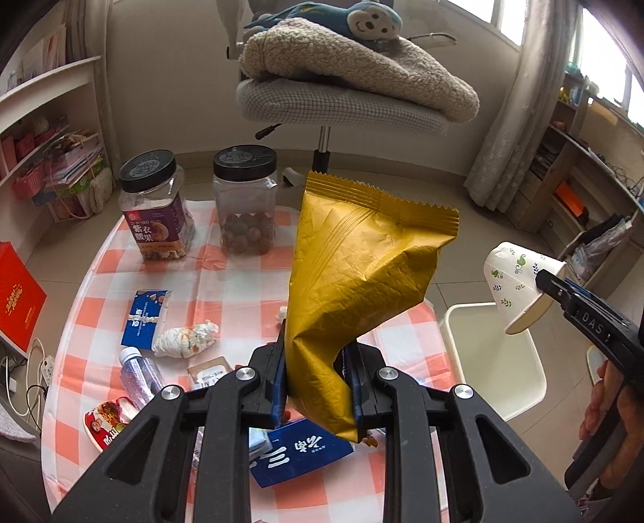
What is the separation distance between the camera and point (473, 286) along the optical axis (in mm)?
800

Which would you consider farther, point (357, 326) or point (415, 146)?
point (415, 146)

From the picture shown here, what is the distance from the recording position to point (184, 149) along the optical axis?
1.03 metres

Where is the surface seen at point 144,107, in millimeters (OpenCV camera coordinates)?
(-834, -768, 791)

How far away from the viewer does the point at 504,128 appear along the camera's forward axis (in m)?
0.84

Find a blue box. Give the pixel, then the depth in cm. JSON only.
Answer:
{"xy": [298, 455], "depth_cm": 18.8}

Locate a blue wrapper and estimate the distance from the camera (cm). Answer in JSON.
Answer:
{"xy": [147, 318], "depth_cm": 27.9}

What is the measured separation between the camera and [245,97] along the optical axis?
0.34 meters

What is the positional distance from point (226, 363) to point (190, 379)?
0.204ft

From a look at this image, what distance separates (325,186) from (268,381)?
0.08 m

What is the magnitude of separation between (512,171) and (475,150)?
315mm

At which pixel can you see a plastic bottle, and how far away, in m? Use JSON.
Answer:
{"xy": [139, 374], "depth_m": 0.205}

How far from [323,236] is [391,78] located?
1.431 feet

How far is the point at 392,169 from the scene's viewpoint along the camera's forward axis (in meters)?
1.26

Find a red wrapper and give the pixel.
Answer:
[104,427]

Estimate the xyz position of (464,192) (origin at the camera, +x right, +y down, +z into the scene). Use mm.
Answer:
(926, -462, 1314)

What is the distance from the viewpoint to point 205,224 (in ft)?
1.44

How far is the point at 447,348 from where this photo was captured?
0.33 metres

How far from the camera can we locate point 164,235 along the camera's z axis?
333mm

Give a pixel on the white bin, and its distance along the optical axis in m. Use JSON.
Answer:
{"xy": [483, 354], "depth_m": 0.471}

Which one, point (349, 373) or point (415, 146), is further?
point (415, 146)

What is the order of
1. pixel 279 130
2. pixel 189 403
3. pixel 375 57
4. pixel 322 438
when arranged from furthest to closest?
pixel 279 130 > pixel 375 57 > pixel 322 438 > pixel 189 403

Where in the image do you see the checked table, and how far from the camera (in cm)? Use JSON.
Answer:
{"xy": [225, 290], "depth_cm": 35.0}
